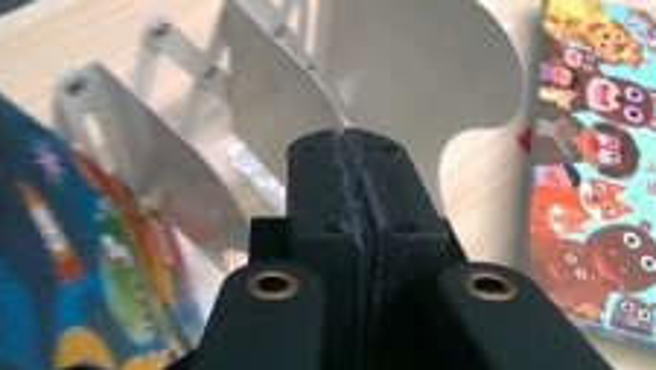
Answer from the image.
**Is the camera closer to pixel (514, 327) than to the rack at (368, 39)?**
yes

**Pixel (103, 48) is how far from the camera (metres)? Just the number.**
0.469

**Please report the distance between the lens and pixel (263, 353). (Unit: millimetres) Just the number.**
61

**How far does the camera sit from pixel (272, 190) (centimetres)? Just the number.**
42.4

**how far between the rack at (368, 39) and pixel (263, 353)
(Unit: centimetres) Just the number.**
33.0

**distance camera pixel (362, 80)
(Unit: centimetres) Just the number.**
40.5

